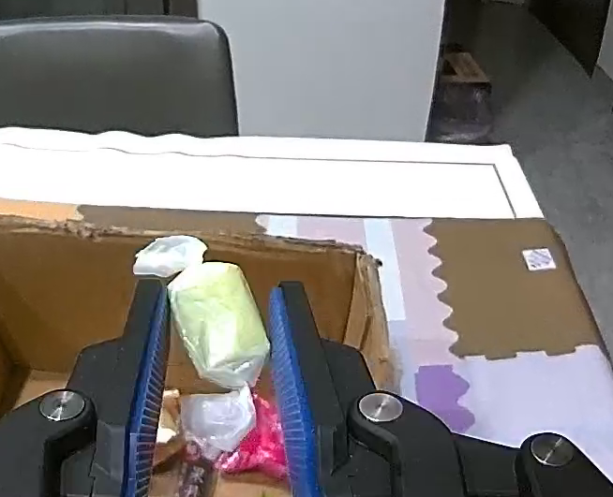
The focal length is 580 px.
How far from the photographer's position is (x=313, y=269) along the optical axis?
291 mm

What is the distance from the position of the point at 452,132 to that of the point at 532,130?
575mm

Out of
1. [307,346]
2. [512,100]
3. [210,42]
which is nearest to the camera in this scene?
[307,346]

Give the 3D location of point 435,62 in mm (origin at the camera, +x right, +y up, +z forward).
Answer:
(329, 447, 1358)

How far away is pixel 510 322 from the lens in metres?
0.447

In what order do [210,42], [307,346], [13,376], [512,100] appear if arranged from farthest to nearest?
[512,100], [210,42], [13,376], [307,346]

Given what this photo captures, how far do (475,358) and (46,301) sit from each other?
0.989ft

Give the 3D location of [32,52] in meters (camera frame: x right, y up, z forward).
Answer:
(-0.329, 0.230, 0.611)

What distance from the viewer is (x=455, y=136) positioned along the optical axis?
66.09 inches

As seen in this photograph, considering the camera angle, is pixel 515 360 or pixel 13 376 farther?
pixel 515 360

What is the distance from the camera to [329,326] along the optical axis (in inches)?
12.62

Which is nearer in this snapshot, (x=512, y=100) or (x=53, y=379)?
(x=53, y=379)

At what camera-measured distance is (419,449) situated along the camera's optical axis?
7.7 cm

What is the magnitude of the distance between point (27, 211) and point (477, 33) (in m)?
2.740

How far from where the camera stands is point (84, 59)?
2.025 feet

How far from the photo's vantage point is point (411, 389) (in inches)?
15.66

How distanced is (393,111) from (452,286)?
1.056m

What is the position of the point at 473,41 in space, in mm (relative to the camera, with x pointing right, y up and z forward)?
(858, 987, 2665)

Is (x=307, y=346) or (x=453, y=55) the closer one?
(x=307, y=346)

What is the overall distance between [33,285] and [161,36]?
0.404 metres

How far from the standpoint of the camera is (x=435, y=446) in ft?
0.253

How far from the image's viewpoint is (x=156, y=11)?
1.360 m

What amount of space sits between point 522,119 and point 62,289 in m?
2.131
